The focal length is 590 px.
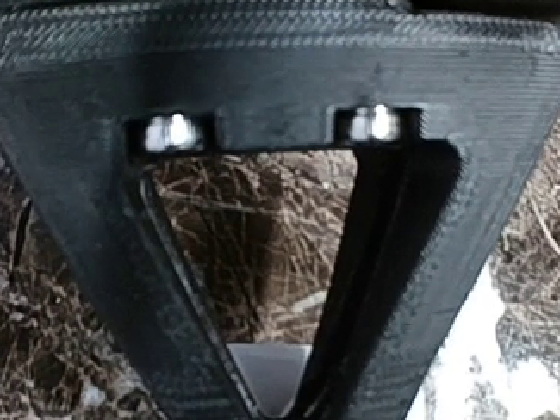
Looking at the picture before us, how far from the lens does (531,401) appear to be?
13.2cm

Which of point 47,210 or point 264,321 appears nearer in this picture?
point 47,210

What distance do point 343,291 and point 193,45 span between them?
0.165 ft

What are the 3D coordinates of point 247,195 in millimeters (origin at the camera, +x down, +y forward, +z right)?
(-4, 147, -8)

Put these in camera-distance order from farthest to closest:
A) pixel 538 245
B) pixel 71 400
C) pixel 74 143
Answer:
pixel 538 245
pixel 71 400
pixel 74 143

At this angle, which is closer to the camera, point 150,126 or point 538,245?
point 150,126

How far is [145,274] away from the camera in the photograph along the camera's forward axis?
0.062m

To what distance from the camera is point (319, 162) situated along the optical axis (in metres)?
0.153

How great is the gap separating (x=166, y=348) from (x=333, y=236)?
0.272 ft

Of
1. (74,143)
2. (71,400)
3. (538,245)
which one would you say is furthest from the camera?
(538,245)

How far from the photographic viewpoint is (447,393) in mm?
131

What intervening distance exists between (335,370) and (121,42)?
5.4cm

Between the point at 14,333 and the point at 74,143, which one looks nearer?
the point at 74,143

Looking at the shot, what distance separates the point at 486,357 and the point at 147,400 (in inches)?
3.20

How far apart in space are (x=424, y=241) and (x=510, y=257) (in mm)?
93

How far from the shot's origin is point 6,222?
5.34 inches

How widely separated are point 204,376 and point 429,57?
0.045 metres

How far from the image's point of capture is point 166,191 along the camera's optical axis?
0.144m

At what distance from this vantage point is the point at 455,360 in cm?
13.5

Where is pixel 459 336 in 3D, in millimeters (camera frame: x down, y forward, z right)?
(31, 138, 44)

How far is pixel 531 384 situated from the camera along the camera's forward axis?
0.441 ft

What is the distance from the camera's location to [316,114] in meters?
0.059

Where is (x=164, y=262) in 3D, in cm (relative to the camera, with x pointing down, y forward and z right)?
(0.6, 6.2, -1.2)
